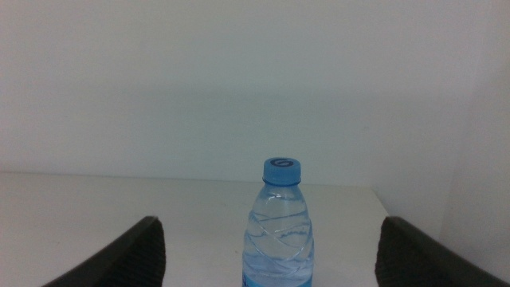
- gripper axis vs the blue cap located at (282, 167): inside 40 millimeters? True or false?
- false
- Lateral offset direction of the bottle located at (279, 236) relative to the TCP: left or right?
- right
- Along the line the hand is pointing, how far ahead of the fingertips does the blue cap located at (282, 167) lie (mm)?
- 173 millimeters
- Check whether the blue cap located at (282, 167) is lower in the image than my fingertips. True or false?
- false
